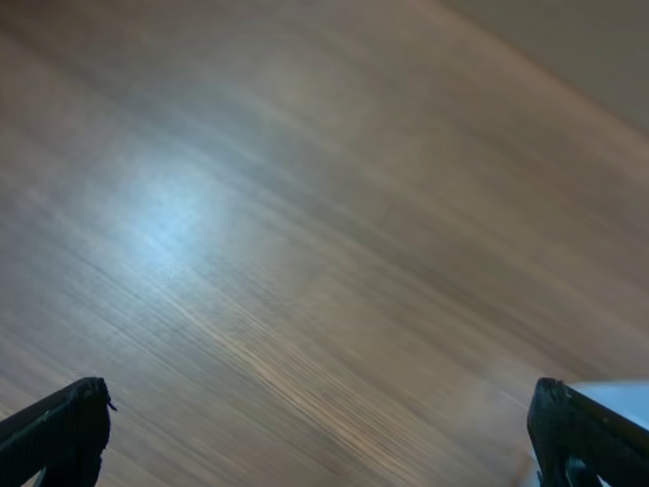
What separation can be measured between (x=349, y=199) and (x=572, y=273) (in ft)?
0.660

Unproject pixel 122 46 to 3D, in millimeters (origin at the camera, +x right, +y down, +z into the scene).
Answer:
(-181, -176, 389)

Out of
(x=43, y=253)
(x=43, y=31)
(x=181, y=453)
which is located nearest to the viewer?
(x=181, y=453)

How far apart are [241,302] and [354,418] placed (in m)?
0.124

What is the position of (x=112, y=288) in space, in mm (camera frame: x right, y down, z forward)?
(-163, 35, 336)

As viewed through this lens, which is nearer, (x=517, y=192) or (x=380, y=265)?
(x=380, y=265)

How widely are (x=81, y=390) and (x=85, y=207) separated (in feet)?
1.005

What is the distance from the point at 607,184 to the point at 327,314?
0.283m

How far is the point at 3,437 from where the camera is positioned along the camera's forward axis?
66 mm

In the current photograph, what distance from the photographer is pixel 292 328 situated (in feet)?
1.121

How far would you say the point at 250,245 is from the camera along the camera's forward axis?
355mm

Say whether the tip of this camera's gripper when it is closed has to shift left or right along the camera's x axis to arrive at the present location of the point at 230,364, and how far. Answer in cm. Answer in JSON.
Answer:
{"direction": "left", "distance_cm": 7.0}

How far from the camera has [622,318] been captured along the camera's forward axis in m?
0.368

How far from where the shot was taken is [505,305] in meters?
0.362

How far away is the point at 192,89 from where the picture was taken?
1.260ft

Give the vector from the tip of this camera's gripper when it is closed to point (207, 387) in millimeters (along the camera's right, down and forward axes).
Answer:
(-86, 73, 230)

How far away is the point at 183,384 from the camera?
1.064ft

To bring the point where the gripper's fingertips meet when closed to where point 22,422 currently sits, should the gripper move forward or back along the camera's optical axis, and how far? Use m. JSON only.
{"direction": "back", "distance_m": 0.025}

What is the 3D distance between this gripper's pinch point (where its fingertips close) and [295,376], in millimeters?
248

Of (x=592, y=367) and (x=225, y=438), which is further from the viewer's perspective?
(x=592, y=367)

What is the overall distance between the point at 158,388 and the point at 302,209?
177mm

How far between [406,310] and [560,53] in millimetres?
301

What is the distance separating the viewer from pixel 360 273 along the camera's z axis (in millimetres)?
357

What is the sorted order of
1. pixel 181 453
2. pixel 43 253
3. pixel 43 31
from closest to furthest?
pixel 181 453 < pixel 43 253 < pixel 43 31

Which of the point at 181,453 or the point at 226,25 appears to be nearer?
the point at 181,453

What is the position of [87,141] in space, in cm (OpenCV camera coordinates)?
(-19.8, -8.5, 36.4)

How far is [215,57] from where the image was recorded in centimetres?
39.4
